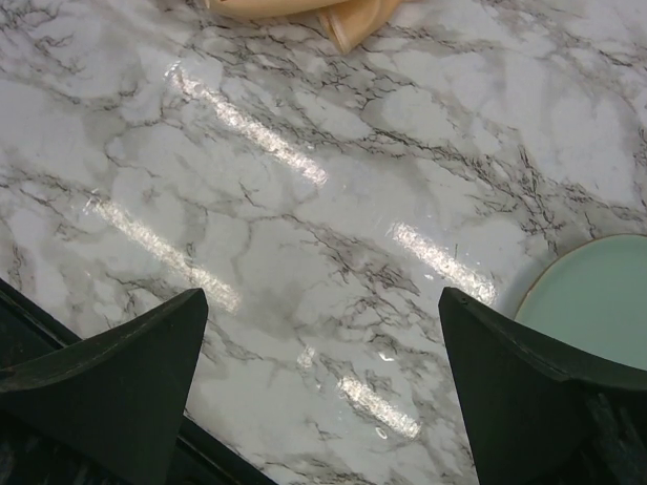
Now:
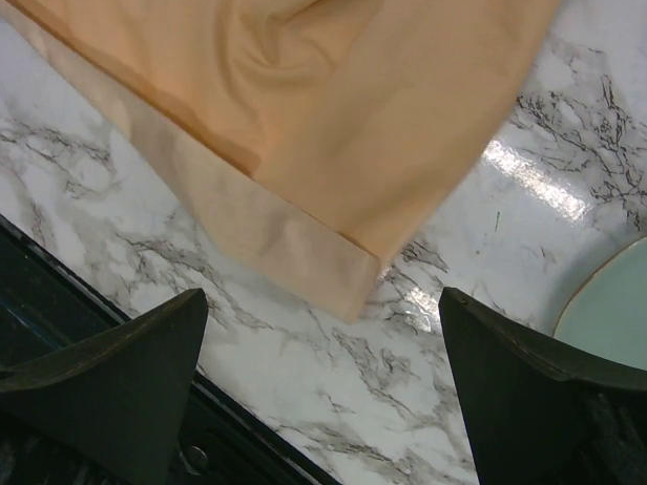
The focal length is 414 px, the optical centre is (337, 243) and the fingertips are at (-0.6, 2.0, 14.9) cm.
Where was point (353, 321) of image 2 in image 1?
[339, 346]
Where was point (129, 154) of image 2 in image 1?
[132, 198]
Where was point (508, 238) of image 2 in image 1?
[465, 265]
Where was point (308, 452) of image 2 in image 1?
out of view
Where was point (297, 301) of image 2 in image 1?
[288, 331]
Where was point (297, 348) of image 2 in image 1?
[286, 376]
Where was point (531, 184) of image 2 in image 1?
[479, 222]
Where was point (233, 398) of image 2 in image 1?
[217, 438]
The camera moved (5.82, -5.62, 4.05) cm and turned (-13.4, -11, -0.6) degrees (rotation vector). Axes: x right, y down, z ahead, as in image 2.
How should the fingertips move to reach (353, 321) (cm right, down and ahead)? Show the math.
Same point in image 1: (339, 346)
Lens distortion: small
Corrected for the turn = (339, 346) rotated by (13.4, 11, 0.6) degrees = (418, 248)
Parallax in y = 248 - 321 = -73 px
Pixels from centre = 248 - 243 = 5 px
Depth = (focal length * move down - pixels from centre * move ahead) / parallax = (414 * (-5.62) - 5 * 4.05) / (-73) = (-2326.68 - 20.25) / (-73) = -2346.93 / (-73) = 32.1 cm
Right of the camera = (x - centre x) * depth / focal length = (353 - 337) * 32.1 / 414 = 1.2 cm
Down from the camera = (y - centre y) * depth / focal length = (321 - 243) * 32.1 / 414 = 6.0 cm
Offset = (right, down, depth) - fingertips = (1.2, 6.0, 32.1) - (-0.6, 2.0, 14.9) = (1.8, 4.0, 17.2) cm
If I closed now, would that point be between the fingertips? no
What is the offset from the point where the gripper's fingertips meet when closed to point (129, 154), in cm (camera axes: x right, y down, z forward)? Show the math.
Same point in image 1: (132, 198)
Lens distortion: small
Corrected for the turn = (132, 198) rotated by (13.4, 11, 0.6) degrees = (217, 101)
Parallax in x = 217 - 129 = 88 px
Pixels from centre = 217 - 337 = -120 px
Depth = (focal length * move right - pixels from centre * move ahead) / parallax = (414 * 5.82 - (-120) * 4.05) / 88 = (2409.48 - (-486)) / 88 = 2895.48 / 88 = 32.9 cm
Right of the camera ~ -16.7 cm
Down from the camera ~ -7.2 cm
Offset = (right, down, depth) - fingertips = (-16.7, -7.2, 32.9) - (-0.6, 2.0, 14.9) = (-16.1, -9.2, 18.0) cm
If I closed now, would that point be between the fingertips? no
